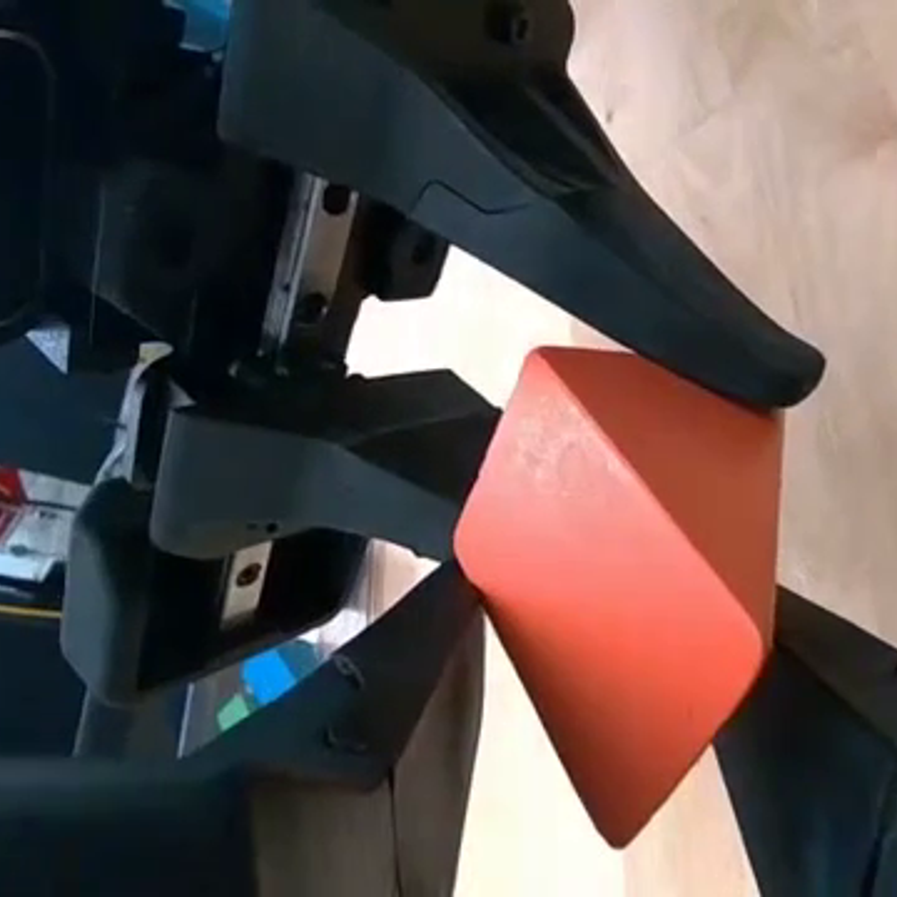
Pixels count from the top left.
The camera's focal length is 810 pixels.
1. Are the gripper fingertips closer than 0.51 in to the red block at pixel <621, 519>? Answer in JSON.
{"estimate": false}
